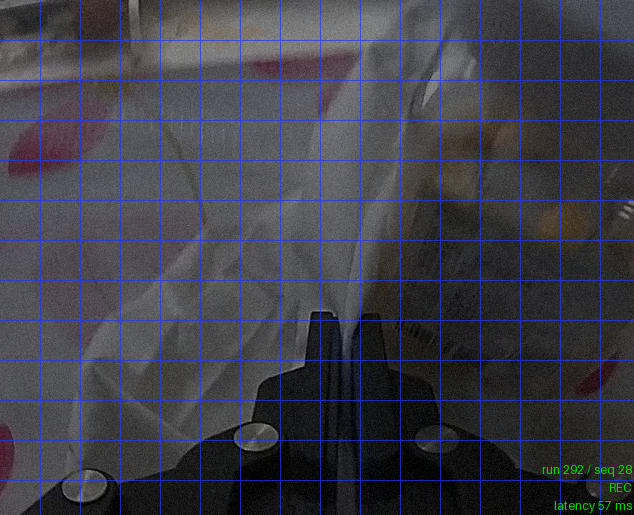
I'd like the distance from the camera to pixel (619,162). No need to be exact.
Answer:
Approximately 0.08 m.
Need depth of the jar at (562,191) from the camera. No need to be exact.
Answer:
The camera is 0.09 m from the jar at (562,191).
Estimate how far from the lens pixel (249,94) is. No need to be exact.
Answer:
Approximately 0.22 m.
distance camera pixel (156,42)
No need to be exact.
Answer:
It's 1.39 m away.
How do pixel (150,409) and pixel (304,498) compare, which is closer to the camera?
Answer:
Going with pixel (304,498).
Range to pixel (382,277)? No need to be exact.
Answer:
It's roughly 0.14 m from the lens.
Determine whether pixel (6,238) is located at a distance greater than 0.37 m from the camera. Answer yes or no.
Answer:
No
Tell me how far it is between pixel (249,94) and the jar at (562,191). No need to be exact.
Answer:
Best guess: 0.16 m.
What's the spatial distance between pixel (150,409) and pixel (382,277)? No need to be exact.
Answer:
Just about 0.07 m.
